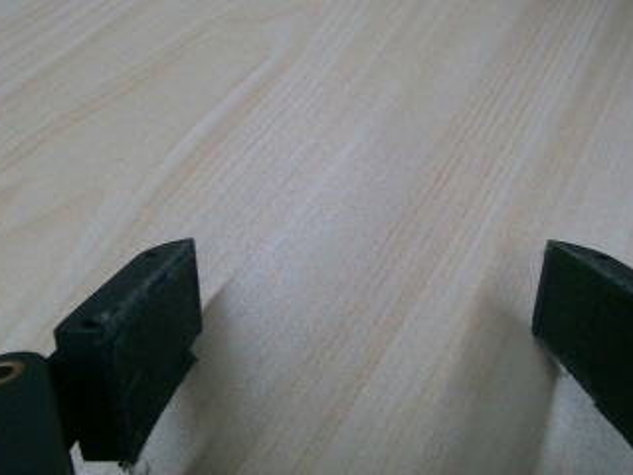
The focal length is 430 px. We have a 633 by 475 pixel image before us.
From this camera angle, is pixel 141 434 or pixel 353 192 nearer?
pixel 141 434

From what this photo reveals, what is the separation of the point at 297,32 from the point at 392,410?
5.14 inches

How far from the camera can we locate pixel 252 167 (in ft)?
0.42

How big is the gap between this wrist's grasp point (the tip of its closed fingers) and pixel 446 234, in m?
0.02

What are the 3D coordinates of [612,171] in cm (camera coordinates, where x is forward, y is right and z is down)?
(12.4, 8.8, -2.0)

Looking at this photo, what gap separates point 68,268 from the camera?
0.11m

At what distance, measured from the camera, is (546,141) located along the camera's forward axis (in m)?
0.13

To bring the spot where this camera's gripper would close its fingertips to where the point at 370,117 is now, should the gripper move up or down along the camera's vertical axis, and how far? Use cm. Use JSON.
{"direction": "up", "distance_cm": 4.5}

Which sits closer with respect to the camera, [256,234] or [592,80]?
[256,234]

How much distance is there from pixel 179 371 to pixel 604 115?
145mm

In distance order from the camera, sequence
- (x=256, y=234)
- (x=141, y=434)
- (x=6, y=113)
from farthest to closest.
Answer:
1. (x=6, y=113)
2. (x=256, y=234)
3. (x=141, y=434)

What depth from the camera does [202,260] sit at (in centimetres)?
11.3

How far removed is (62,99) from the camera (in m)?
0.14

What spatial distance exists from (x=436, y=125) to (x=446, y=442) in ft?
0.30

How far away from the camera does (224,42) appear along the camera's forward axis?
154 millimetres

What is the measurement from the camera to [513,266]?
4.33 inches

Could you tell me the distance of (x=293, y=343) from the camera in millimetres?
102

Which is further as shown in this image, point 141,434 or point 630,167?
point 630,167

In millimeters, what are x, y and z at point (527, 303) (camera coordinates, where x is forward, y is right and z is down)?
(105, 52, 17)

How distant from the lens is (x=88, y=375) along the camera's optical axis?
61 mm

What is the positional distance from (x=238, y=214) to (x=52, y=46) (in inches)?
3.97

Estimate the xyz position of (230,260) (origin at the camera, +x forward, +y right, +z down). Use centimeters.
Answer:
(11.3, -2.2, 0.6)

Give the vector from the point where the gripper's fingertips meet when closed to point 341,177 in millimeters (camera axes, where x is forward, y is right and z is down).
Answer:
(11, -6, -25)

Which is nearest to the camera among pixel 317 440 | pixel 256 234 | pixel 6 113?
pixel 317 440

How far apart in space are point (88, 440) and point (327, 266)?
0.06 meters

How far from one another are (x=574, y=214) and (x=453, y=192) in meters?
0.03

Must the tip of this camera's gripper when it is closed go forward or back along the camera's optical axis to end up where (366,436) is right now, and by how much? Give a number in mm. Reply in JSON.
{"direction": "back", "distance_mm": 22}
